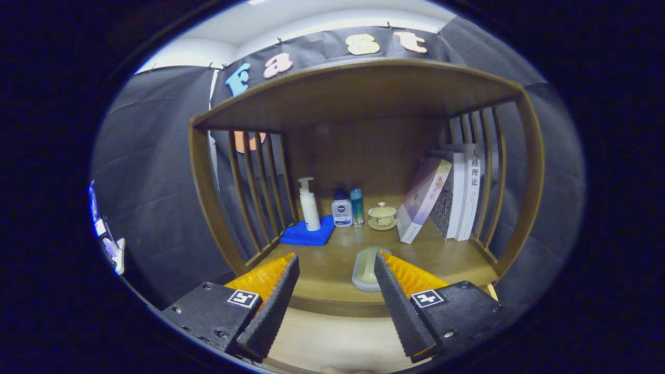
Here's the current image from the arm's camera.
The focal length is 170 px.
1. How far off is pixel 452,228 from whoever took this picture?
323 mm
2. From the camera's viewpoint, is pixel 251,174 closer in than pixel 358,157? (yes/no)
Yes
3. So how far is pixel 317,199 from pixel 452,228?
423 mm
4. What is the depth value of pixel 317,199?
557 mm
5. In the actual world, pixel 251,174 is how far from pixel 356,83?
334 mm
6. Measure how far pixel 455,137 and pixel 384,77 are from each other.
333 mm
7. distance camera pixel 356,83
190 mm
8. I'd like the distance from the camera to pixel 384,77.
166 mm
